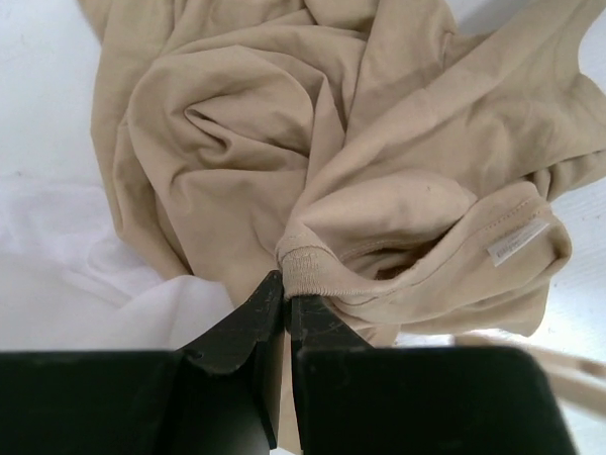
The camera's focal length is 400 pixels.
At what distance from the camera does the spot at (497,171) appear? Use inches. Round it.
10 inches.
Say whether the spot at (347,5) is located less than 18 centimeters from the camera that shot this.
No.
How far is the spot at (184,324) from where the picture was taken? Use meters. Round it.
0.18 meters.
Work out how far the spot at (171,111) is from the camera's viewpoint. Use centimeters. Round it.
23 centimeters.
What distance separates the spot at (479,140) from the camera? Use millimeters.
256 millimeters.
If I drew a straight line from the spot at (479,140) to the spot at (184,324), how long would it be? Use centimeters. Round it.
21 centimeters.
